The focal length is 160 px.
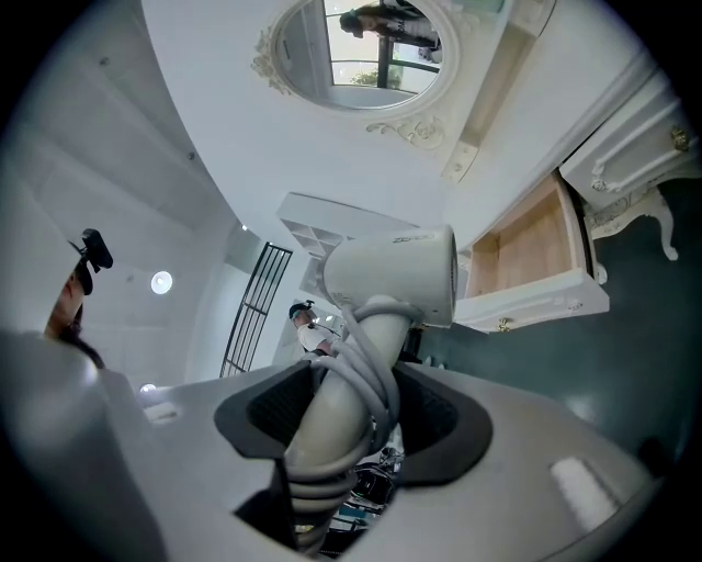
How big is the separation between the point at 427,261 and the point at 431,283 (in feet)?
0.045

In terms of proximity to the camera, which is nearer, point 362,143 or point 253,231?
point 362,143

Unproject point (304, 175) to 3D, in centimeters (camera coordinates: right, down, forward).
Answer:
(-32.4, -70.4, 96.9)

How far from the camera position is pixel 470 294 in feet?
1.275

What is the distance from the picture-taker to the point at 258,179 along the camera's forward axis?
1148 mm

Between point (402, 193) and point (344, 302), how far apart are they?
0.943 meters

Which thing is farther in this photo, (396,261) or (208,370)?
(208,370)

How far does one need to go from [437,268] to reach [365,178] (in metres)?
0.937

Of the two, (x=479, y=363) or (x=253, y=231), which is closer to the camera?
(x=479, y=363)

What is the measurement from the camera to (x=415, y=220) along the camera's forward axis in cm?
105.4

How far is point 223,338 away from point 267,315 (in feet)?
4.901

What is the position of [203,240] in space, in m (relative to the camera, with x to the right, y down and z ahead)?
(-3.727, -0.993, 3.233)

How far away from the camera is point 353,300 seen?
115 millimetres

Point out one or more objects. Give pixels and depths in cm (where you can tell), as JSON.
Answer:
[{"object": "open wooden drawer", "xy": [533, 244]}, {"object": "grey plastic hair dryer", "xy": [394, 274], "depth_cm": 10.2}]

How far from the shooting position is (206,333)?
3334 mm

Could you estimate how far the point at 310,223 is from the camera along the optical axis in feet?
3.898

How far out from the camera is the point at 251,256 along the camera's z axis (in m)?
3.799

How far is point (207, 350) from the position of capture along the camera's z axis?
10.682ft
